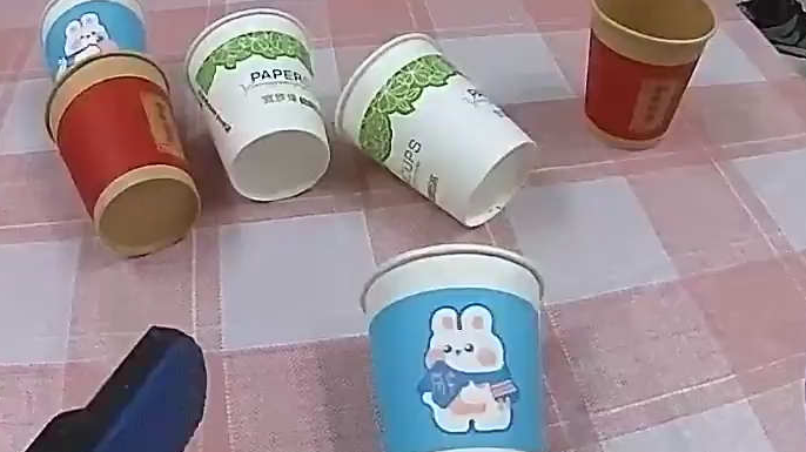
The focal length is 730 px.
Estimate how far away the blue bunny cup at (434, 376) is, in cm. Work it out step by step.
True size ≈ 6.0 cm
Opposite edges: (373, 378), (541, 375)
Size in pixels = √((541 - 373)² + (378 - 375)²) = 168 px
Depth = focal length · true size / size in pixels = 730 · 6.0 / 168 = 26.1 cm
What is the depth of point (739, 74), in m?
0.517
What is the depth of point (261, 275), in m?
0.330
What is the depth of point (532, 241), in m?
0.370
